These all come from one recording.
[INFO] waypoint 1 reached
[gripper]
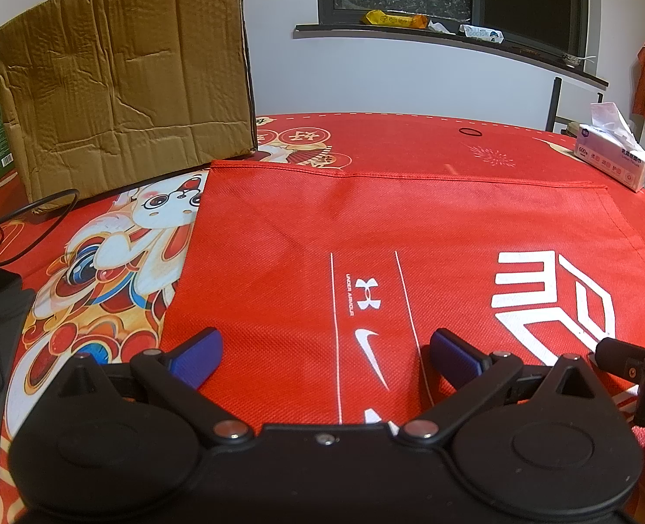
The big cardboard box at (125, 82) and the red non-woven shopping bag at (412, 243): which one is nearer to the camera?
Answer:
the red non-woven shopping bag
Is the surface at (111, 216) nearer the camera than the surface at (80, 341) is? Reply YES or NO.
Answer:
NO
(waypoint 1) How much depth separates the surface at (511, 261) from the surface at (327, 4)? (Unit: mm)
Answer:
about 676 millimeters
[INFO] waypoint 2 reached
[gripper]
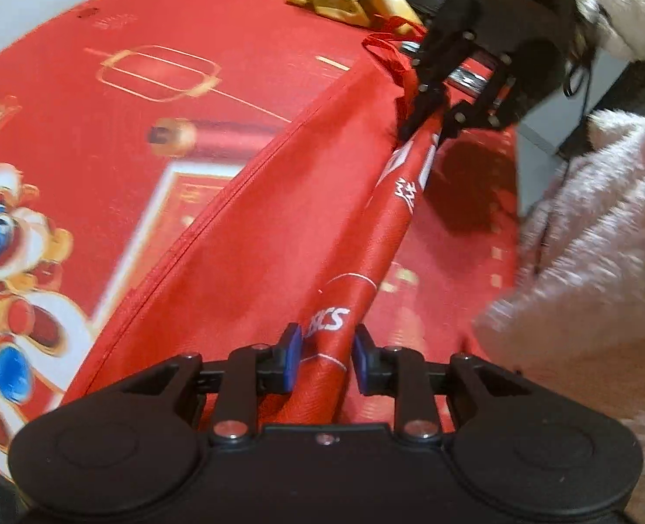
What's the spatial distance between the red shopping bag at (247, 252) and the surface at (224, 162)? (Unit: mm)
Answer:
about 74 millimeters
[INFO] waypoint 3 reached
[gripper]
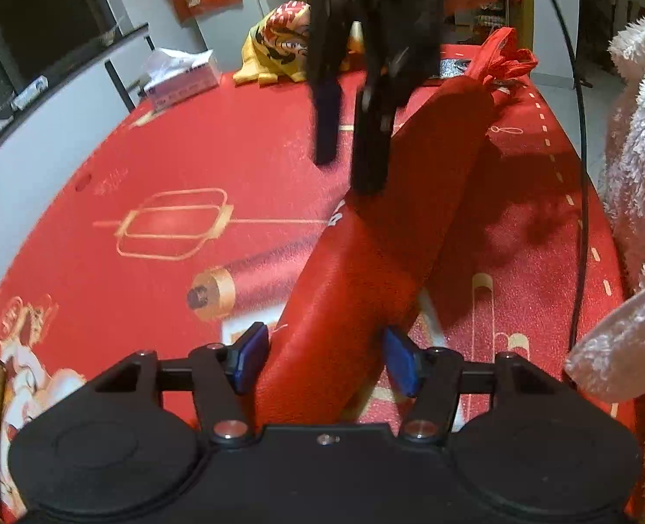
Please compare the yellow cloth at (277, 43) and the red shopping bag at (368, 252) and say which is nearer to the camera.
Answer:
the red shopping bag
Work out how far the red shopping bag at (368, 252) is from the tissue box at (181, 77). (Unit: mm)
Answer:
about 554 millimeters
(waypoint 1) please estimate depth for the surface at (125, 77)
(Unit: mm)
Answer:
about 244 millimeters
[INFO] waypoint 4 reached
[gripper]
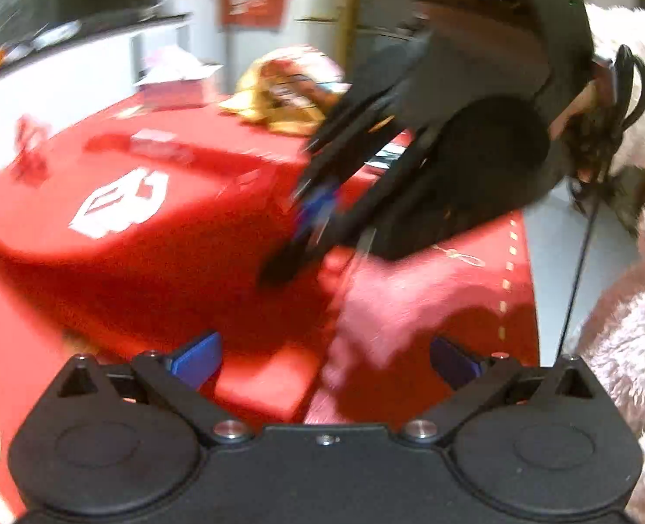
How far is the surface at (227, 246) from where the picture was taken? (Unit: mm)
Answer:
about 238 millimeters
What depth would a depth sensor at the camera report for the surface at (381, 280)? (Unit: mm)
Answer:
about 231 millimeters
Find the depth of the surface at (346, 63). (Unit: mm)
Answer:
about 1883 millimeters
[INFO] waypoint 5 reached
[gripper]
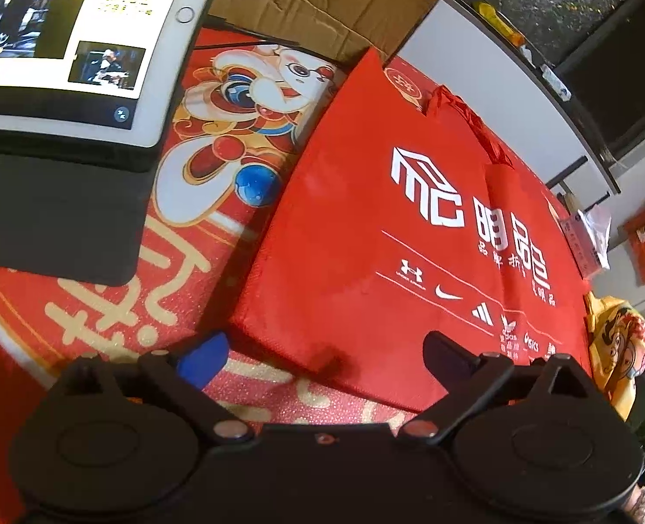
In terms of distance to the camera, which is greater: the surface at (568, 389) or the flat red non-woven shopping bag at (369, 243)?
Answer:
the flat red non-woven shopping bag at (369, 243)
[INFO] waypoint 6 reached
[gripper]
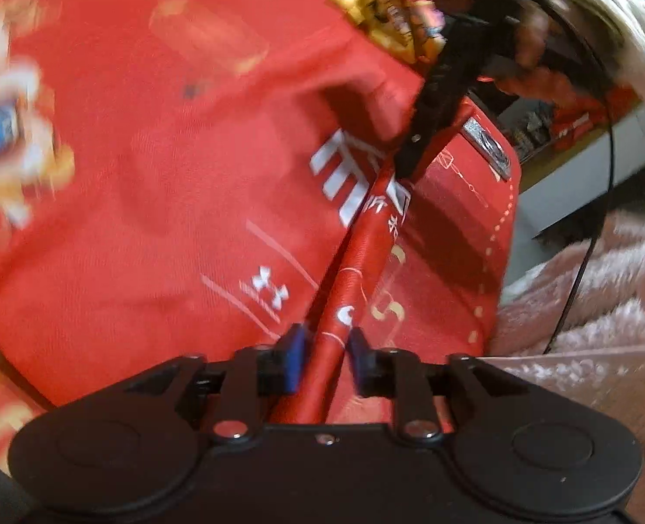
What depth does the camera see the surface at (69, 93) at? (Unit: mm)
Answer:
about 153 millimeters
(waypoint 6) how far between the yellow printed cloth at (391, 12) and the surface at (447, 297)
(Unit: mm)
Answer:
about 441 millimeters
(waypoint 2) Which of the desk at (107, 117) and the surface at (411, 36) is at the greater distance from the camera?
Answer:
the surface at (411, 36)
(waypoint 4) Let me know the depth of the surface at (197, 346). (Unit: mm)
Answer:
about 120 millimeters
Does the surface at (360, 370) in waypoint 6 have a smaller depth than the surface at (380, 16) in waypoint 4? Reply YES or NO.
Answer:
YES
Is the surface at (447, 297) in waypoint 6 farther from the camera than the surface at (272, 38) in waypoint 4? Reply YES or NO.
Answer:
NO
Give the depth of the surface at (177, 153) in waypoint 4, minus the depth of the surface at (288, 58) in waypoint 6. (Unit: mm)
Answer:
45 millimeters
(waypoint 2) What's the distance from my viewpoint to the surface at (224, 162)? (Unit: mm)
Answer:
about 217 millimeters
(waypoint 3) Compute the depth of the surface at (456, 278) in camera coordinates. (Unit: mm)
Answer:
about 188 millimeters
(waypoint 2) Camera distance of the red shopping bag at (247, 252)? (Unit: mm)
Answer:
about 189 millimeters
